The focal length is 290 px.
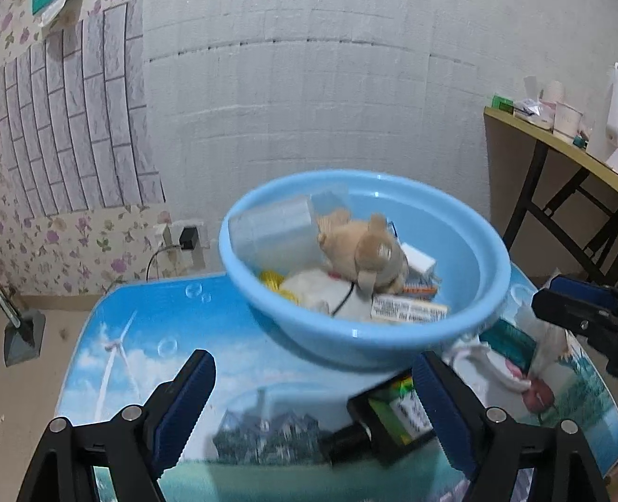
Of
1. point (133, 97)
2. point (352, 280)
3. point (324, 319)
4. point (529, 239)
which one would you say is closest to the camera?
point (324, 319)

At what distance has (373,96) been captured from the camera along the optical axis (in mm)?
621

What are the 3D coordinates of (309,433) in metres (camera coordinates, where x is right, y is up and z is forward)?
(0.000, -0.132, 0.181)

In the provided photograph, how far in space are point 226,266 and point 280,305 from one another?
0.054 metres

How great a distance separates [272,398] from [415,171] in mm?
717

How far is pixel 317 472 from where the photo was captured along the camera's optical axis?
0.155 metres

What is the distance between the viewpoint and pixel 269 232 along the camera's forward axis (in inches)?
7.51

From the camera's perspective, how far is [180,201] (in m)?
0.745

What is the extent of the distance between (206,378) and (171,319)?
0.683 ft

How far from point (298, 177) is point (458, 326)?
241mm

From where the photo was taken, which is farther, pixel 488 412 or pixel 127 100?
pixel 127 100

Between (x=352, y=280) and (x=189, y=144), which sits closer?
(x=352, y=280)

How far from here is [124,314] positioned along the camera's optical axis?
27.4 centimetres

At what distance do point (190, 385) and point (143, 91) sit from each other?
2.443 ft

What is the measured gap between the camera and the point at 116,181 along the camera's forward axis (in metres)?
0.678

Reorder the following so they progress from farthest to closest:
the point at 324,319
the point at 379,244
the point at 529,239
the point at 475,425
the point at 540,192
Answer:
the point at 529,239, the point at 540,192, the point at 379,244, the point at 324,319, the point at 475,425

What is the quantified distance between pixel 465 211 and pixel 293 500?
306 mm

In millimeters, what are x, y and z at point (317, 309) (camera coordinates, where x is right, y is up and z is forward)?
(6, -41, 198)

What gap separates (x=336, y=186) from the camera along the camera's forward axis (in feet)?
1.117

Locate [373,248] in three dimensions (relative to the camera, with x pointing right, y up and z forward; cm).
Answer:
(4.2, 0.2, 18.7)

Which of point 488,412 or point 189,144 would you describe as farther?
point 189,144

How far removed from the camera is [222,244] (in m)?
0.210

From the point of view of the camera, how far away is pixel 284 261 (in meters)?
0.221
